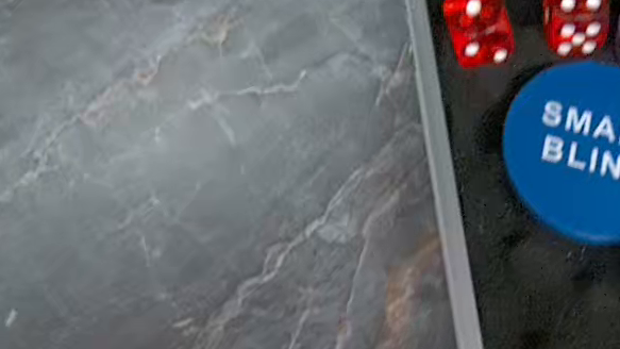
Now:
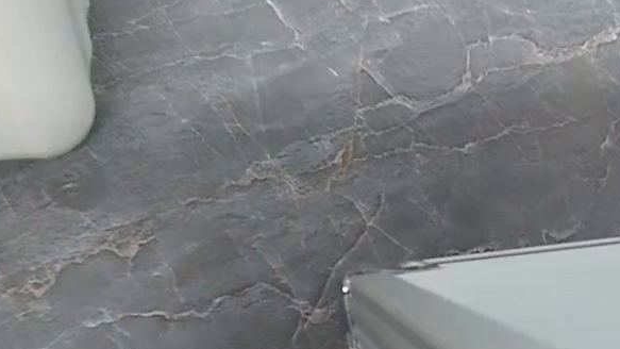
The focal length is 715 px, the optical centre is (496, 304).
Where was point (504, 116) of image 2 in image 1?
out of view
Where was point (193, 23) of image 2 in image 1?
out of view
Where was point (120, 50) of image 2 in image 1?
out of view
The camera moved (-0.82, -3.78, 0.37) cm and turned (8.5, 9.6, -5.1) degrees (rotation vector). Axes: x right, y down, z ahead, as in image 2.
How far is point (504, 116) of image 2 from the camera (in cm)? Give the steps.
In image 1: out of view, so can't triangulate
Depth by eye ≈ 25.5 cm
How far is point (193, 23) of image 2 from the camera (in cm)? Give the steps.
In image 1: out of view, so can't triangulate
Depth by eye ≈ 23.9 cm
